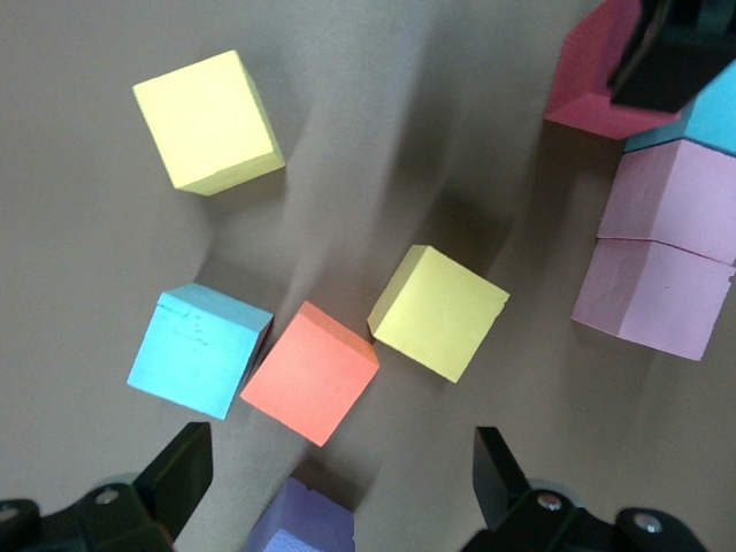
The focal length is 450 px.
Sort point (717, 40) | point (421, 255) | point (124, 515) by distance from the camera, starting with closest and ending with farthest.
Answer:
1. point (124, 515)
2. point (717, 40)
3. point (421, 255)

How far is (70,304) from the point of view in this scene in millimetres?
313

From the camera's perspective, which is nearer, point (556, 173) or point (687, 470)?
point (556, 173)

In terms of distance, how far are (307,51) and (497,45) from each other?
0.133m

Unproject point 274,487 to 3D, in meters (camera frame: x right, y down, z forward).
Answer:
(-0.074, 0.156, 0.336)

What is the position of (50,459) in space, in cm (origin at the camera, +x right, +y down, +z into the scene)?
(-23.6, 13.1, 32.4)

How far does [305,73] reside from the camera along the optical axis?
306 millimetres

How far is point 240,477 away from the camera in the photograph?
33.4cm

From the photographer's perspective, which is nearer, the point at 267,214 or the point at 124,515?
the point at 124,515

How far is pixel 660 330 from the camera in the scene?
279 millimetres

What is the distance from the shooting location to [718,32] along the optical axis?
0.142 meters

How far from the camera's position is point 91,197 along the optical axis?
0.306 meters

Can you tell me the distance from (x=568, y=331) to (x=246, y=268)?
244 millimetres

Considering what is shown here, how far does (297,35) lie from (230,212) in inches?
5.10

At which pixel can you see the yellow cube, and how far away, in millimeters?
[438, 311], 269 millimeters

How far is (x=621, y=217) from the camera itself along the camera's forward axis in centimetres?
30.7

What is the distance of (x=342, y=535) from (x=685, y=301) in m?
0.274

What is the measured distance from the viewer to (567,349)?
339mm
